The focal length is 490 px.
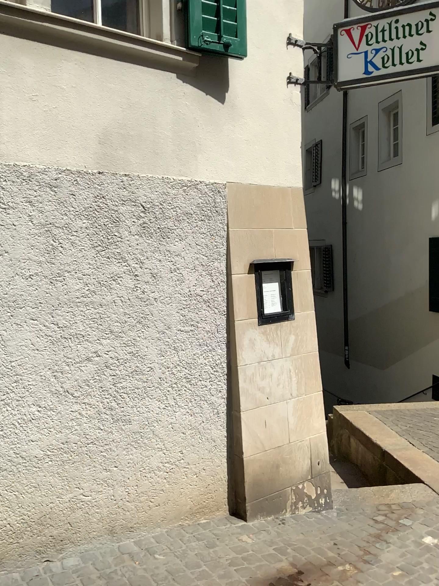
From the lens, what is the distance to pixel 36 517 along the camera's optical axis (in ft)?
8.27

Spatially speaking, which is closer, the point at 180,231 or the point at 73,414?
the point at 73,414

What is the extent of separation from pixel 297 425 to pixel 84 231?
2022 mm

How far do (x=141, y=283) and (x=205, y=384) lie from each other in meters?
0.80

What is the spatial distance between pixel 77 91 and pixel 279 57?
1.54 meters

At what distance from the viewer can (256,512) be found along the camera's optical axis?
329cm

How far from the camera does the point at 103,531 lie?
108 inches

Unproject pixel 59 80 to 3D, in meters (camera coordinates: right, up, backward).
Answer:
(-0.82, 1.07, -2.47)

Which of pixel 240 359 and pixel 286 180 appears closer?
pixel 240 359

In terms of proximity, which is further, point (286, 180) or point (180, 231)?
point (286, 180)

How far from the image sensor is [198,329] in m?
3.10

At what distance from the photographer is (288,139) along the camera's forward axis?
11.3 feet

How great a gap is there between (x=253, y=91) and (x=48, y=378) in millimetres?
2233

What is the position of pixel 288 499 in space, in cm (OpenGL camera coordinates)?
(47, -145, -342)

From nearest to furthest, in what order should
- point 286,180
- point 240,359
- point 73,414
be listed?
1. point 73,414
2. point 240,359
3. point 286,180

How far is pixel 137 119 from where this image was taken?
2.75 m

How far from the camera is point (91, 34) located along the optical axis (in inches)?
99.9

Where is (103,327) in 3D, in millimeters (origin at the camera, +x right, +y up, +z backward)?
(-651, -199, -2703)

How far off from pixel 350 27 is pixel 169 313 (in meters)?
2.28

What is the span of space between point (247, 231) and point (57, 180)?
1278 mm

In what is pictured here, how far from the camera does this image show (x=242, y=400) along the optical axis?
3217mm

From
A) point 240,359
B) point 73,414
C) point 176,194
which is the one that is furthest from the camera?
point 240,359

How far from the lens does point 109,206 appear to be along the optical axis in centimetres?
268
